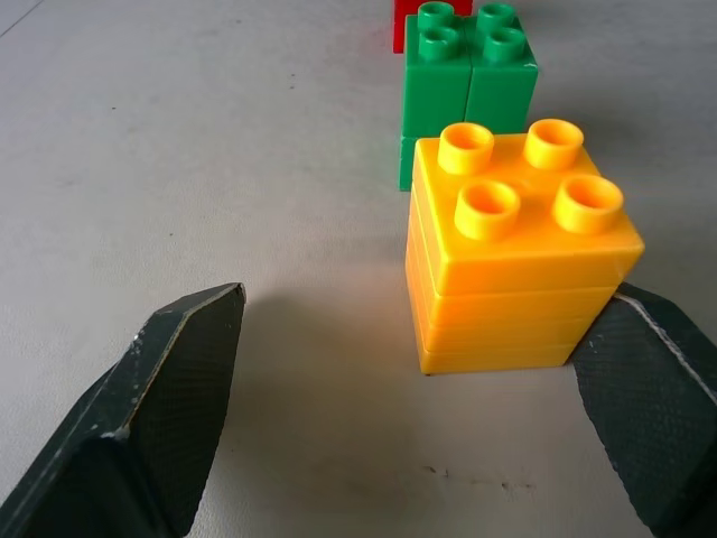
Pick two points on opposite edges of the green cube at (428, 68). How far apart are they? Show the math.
True span ≈ 1.6 cm
Endpoints: (404, 68), (470, 70)
Span in pixels = sqrt((470 - 404)^2 + (70 - 68)^2) = 66 px
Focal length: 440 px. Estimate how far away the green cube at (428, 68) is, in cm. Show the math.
Distance = focal length * true span / span in pixels = 440 * 1.6 / 66 = 10.7 cm
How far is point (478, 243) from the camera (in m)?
0.072
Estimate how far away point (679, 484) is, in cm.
6.1
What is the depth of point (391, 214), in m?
0.126
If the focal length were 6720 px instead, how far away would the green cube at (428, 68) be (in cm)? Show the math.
Distance = focal length * true span / span in pixels = 6720 * 1.6 / 66 = 162.9 cm
